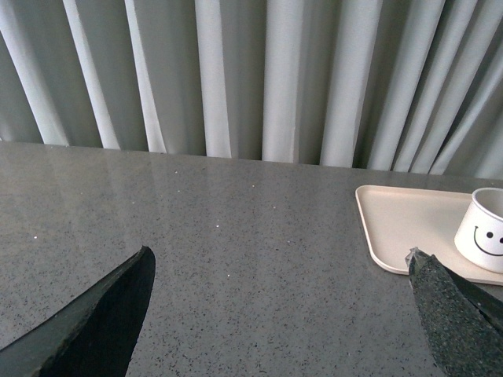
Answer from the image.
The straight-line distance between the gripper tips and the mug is 0.437 meters.
